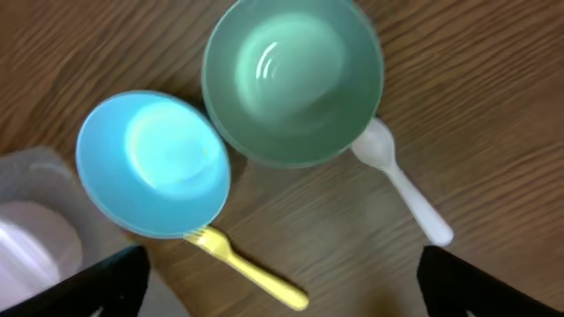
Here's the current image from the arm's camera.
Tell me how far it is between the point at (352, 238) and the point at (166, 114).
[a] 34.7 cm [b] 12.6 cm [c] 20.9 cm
[c] 20.9 cm
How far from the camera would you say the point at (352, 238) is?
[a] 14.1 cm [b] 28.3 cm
[b] 28.3 cm
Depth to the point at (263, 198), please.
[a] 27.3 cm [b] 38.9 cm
[a] 27.3 cm
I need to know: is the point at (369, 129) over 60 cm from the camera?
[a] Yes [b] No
[b] No
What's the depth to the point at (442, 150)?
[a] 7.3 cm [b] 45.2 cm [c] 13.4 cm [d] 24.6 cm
[d] 24.6 cm
